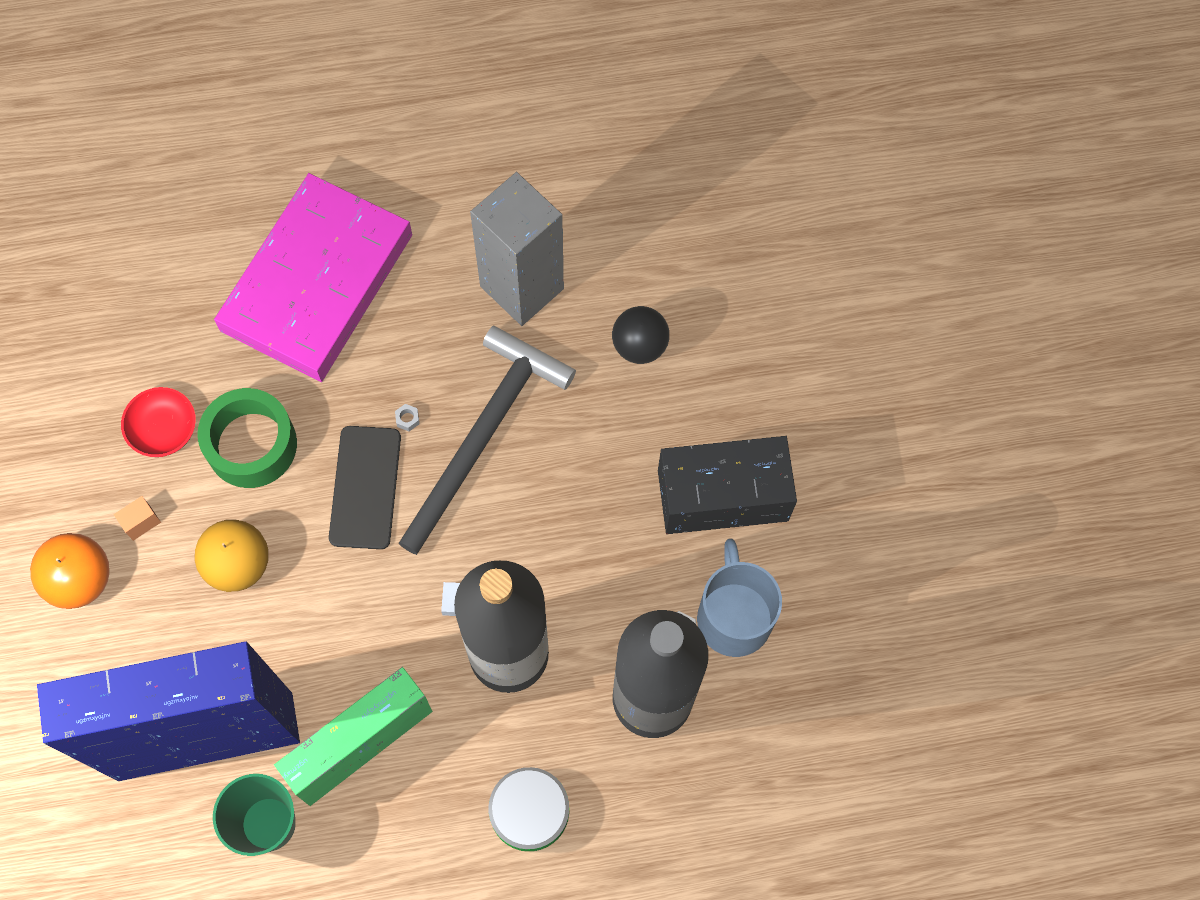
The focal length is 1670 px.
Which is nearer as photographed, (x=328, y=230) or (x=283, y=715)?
(x=283, y=715)

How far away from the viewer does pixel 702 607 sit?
1.782 metres

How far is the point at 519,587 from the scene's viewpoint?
158.7 cm

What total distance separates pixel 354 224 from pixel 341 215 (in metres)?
0.020

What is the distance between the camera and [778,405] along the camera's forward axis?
6.372 ft

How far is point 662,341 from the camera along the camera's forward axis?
191.1 centimetres

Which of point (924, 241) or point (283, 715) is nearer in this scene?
point (283, 715)

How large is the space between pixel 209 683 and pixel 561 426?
54.7cm

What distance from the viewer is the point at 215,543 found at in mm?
1806

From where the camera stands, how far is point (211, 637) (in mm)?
1846

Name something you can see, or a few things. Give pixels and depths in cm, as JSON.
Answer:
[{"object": "nut", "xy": [403, 411], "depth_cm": 192.4}, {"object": "block", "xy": [137, 518], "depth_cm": 185.3}]

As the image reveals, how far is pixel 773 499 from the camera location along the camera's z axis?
1.821 meters

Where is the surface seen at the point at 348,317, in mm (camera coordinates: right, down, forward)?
(-290, -153, 1929)

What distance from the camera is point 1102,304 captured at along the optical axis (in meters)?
1.988

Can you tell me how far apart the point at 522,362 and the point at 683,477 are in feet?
0.801

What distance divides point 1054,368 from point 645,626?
67.0 cm

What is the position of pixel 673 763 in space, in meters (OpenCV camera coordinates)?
(0.079, 0.339, 1.809)

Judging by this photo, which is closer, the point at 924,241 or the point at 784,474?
the point at 784,474
